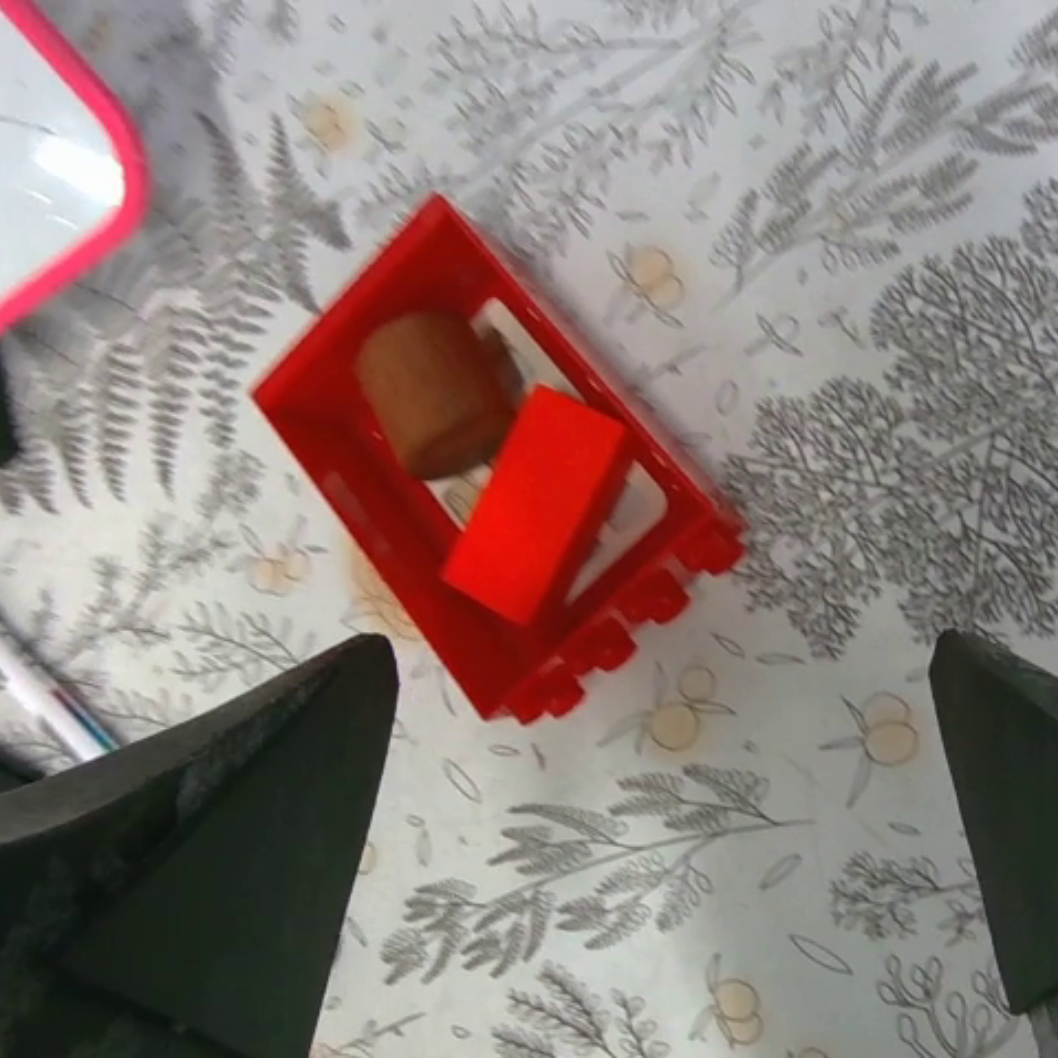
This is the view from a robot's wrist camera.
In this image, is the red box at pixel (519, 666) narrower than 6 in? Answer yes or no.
yes
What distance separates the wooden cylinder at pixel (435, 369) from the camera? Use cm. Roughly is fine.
The wooden cylinder at pixel (435, 369) appears at a camera distance of 21 cm.
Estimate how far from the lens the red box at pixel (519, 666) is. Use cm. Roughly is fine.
The red box at pixel (519, 666) appears at a camera distance of 21 cm.
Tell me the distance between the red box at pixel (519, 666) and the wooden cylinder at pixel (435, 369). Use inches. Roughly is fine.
From the red box at pixel (519, 666) to the wooden cylinder at pixel (435, 369) it is 3 in.
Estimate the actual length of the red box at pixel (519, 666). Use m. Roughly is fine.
Physically, the red box at pixel (519, 666) is about 0.10 m in length.
